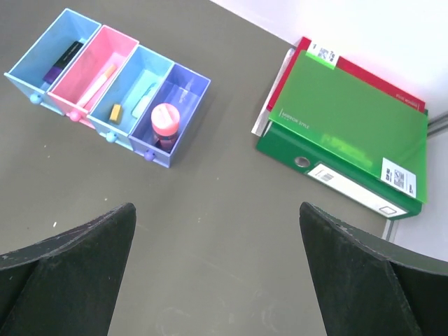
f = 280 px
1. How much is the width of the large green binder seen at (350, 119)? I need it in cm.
roughly 31.5 centimeters
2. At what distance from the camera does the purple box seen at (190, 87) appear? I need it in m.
roughly 0.546 meters
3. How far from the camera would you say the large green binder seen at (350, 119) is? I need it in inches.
roughly 21.0 inches
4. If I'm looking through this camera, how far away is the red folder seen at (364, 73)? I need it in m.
roughly 0.609 meters
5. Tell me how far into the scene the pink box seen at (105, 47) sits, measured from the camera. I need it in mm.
roughly 535 millimeters
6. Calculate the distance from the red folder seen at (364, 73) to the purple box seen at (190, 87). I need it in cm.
roughly 39.1 centimeters
